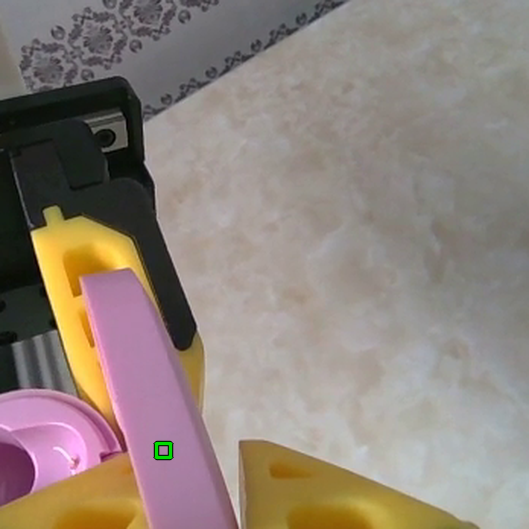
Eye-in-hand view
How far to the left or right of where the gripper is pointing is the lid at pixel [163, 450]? left: 0.6 centimeters
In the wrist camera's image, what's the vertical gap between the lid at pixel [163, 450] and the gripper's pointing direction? up: 2.4 centimeters
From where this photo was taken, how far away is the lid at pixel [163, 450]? 6.5 centimeters
